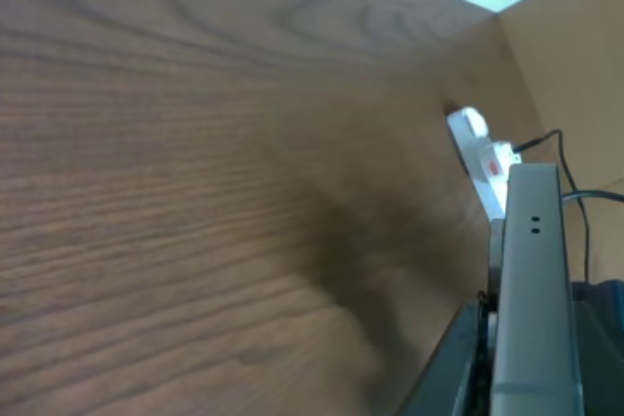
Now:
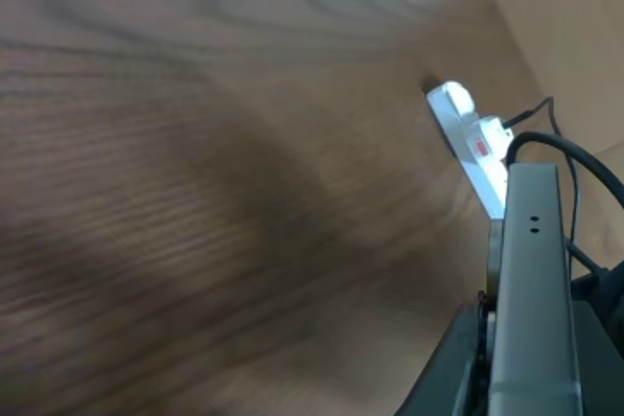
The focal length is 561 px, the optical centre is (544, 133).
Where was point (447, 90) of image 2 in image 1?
[466, 114]
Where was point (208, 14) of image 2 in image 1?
[282, 27]
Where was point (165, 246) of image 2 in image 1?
[244, 209]
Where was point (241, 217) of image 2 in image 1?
[299, 196]
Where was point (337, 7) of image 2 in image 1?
[379, 33]
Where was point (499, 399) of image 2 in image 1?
on the gripper
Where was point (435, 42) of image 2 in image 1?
[456, 72]
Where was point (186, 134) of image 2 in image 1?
[262, 123]
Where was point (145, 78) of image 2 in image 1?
[236, 73]
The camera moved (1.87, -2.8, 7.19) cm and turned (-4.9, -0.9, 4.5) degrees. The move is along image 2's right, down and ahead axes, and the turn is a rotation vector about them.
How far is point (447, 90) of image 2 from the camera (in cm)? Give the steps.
Same point in image 1: (466, 114)
Lens distortion: small
Without the rotation = (466, 114) rotated by (4.9, 0.9, -4.5) degrees = (471, 72)
Shift in x = 471 − 447 = 24 px
Pixels from centre = 471 − 544 = -73 px
Depth = (focal length × move right − pixels from centre × move ahead) ÷ shift = (561 × 1.87 − (-73) × 7.19) ÷ 24 = (1049.07 − (-524.87)) ÷ 24 = 1573.94 ÷ 24 = 65.6 cm
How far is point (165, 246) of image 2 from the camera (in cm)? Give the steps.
Same point in image 1: (244, 209)
Lens distortion: small
Without the rotation = (244, 209) rotated by (4.9, 0.9, -4.5) degrees = (263, 183)
Shift in x = 263 − 165 = 98 px
Pixels from centre = 263 − 544 = -281 px
Depth = (focal length × move right − pixels from centre × move ahead) ÷ shift = (561 × 1.87 − (-281) × 7.19) ÷ 98 = (1049.07 − (-2020.39)) ÷ 98 = 3069.46 ÷ 98 = 31.3 cm
